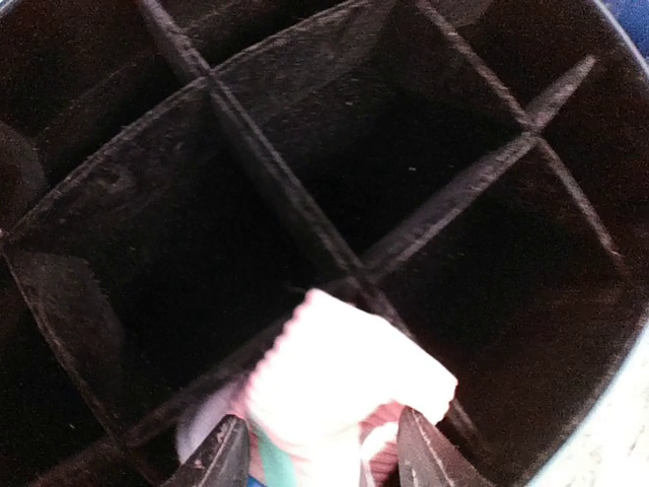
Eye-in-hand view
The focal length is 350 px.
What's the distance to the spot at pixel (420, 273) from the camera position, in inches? 5.8 inches
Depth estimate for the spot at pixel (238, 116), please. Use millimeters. 94 millimeters
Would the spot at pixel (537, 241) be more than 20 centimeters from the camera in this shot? no
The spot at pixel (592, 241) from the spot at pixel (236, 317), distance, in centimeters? 15.0 centimeters
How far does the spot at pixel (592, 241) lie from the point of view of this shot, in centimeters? 11.0 centimeters
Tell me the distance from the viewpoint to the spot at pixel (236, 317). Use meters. 0.139 meters
